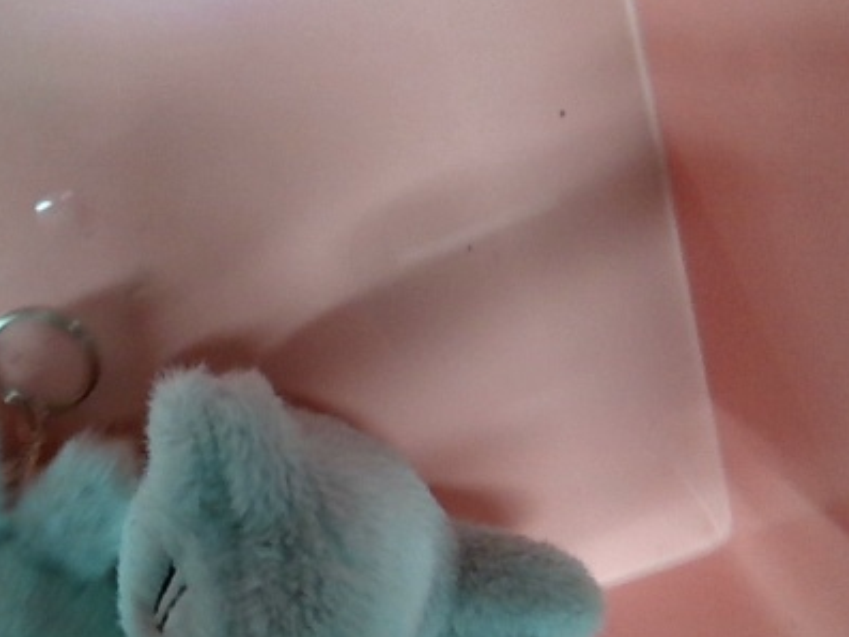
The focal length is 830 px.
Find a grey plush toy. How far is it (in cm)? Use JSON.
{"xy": [304, 595], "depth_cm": 12.5}
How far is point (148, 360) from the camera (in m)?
0.178
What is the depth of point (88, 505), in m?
0.152
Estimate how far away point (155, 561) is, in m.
0.133
